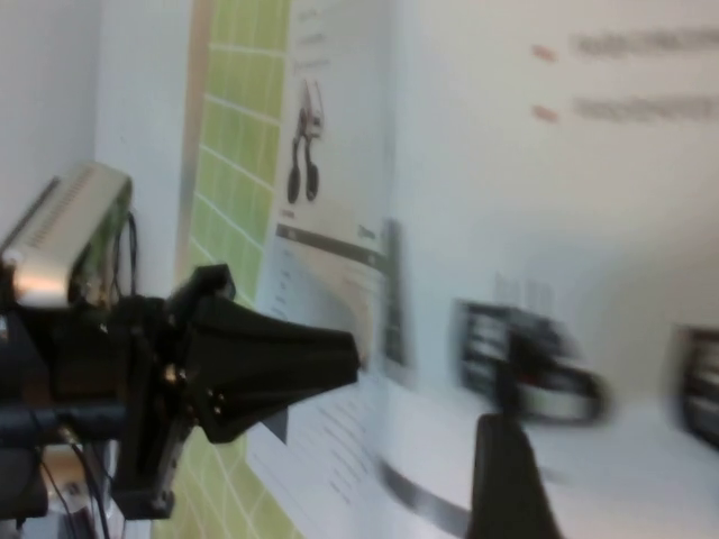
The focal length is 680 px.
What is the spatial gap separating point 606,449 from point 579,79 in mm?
94

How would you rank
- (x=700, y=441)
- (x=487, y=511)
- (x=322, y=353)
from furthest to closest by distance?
(x=322, y=353) > (x=700, y=441) > (x=487, y=511)

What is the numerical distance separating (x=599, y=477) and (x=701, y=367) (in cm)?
4.1

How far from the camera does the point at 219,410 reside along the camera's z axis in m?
0.265

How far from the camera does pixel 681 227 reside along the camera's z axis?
0.152 m

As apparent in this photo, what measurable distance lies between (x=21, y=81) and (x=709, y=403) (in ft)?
2.949

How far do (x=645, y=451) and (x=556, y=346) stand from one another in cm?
3.6

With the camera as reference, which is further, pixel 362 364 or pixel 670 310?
pixel 362 364

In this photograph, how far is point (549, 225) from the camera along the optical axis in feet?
0.608

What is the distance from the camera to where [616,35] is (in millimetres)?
167

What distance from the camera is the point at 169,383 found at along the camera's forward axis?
262mm

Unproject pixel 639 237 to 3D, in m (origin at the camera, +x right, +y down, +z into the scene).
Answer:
(0.066, -0.011, 0.161)

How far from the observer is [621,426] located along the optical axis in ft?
0.541

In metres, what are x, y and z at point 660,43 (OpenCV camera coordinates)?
(0.069, -0.055, 0.157)

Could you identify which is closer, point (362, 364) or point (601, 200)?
point (601, 200)

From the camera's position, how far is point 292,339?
27.0 cm

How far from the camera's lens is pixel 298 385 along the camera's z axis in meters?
0.268

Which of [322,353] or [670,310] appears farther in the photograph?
[322,353]

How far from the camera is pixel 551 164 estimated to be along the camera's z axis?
0.608 feet

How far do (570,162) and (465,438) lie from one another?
9.4 cm

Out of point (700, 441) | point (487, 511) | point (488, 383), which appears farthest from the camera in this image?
point (488, 383)

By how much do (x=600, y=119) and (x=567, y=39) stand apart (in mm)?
26

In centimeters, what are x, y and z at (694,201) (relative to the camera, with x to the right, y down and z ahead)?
(7.3, -1.8, 14.9)
